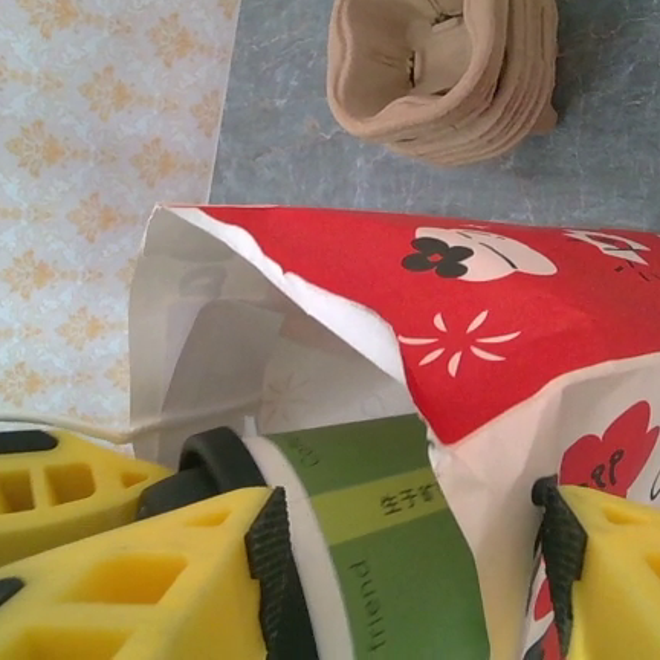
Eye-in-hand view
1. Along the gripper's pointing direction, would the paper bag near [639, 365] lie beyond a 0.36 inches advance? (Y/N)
Y.
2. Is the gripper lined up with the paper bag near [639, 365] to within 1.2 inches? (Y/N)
N.
